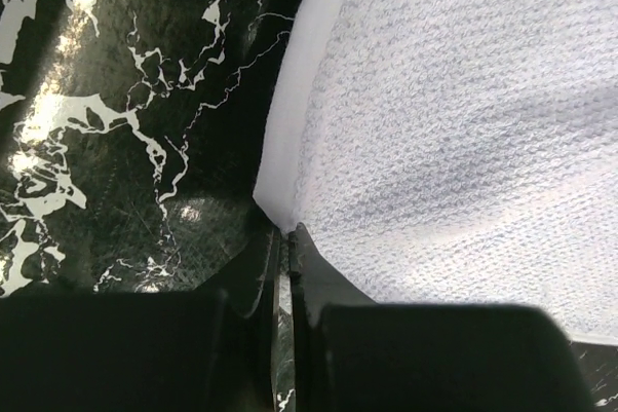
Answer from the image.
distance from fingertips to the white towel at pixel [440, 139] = 2.9 inches
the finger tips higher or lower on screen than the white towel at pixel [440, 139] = lower
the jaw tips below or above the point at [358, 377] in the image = above
